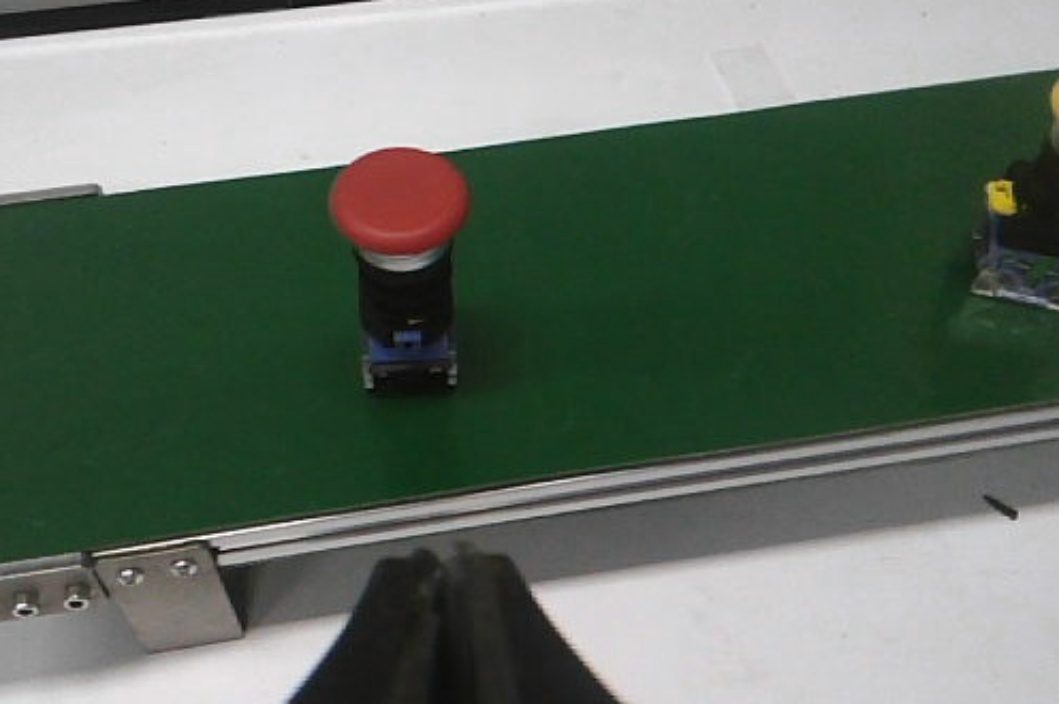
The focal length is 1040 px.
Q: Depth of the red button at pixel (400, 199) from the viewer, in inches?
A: 11.0 inches.
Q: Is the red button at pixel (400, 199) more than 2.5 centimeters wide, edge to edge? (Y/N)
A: Y.
